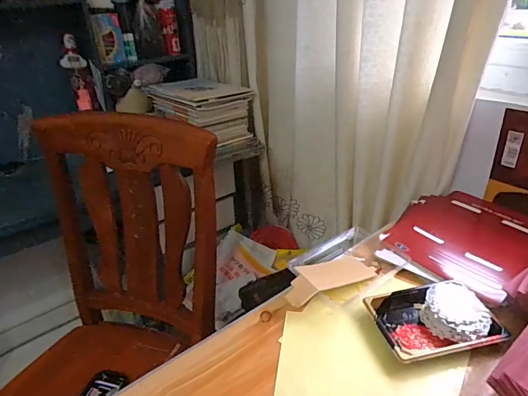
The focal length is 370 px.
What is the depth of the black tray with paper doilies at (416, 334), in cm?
53.1
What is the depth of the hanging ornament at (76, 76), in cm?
118.0
